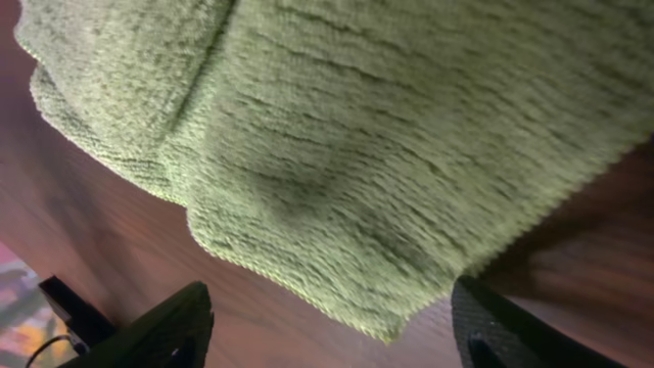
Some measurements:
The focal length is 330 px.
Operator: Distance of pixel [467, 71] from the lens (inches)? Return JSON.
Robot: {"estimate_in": 2.9}
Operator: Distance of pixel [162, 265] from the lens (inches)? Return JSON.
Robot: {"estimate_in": 8.9}
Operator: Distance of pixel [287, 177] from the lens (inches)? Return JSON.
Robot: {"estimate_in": 4.1}
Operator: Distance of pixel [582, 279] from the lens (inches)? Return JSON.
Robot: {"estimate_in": 3.1}
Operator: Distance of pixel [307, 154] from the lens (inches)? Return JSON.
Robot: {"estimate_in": 3.9}
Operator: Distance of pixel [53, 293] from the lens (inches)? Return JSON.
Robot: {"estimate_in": 18.0}
